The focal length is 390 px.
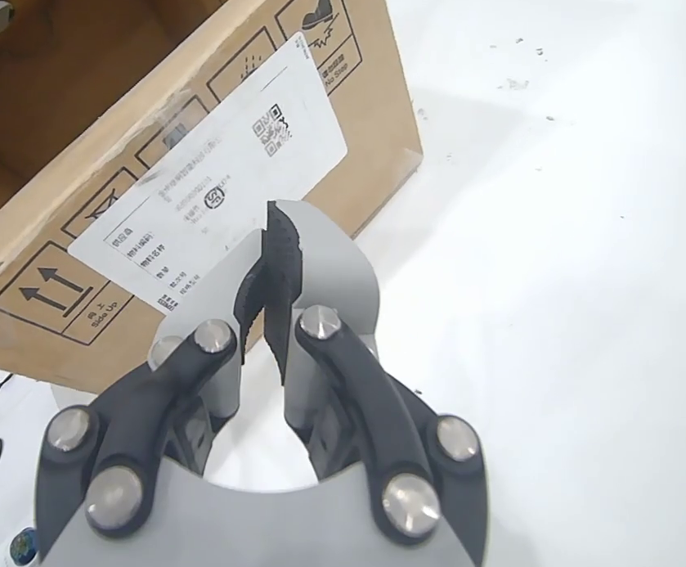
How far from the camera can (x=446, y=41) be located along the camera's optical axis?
314 millimetres

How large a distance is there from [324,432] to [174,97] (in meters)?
0.120

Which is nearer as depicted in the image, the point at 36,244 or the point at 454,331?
the point at 36,244

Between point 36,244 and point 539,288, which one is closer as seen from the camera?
point 36,244

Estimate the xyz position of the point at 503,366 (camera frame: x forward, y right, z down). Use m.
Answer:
(0.211, 0.076, 0.041)

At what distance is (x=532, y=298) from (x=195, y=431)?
190mm

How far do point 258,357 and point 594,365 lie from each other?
0.580 feet

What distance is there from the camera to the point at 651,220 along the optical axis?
21.7cm

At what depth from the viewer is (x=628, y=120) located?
0.242 m

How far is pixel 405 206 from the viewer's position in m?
0.263

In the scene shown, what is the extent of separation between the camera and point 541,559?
0.178 meters

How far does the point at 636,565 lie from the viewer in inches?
6.64

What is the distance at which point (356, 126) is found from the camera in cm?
20.1

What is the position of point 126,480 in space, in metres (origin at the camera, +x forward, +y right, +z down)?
(0.056, -0.032, 0.029)

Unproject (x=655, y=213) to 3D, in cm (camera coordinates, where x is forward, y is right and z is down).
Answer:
(21.8, 15.9, -3.5)

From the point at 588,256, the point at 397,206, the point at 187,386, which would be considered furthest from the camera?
the point at 397,206

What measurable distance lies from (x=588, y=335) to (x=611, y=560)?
9.0 centimetres

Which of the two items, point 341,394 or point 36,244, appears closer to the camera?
point 341,394

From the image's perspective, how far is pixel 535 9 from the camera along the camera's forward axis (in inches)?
11.77

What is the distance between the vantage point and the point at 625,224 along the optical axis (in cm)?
22.0

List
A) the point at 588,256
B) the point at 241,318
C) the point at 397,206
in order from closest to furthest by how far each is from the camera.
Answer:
the point at 241,318 → the point at 588,256 → the point at 397,206

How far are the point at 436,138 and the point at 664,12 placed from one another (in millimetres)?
174

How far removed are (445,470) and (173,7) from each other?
0.358 m
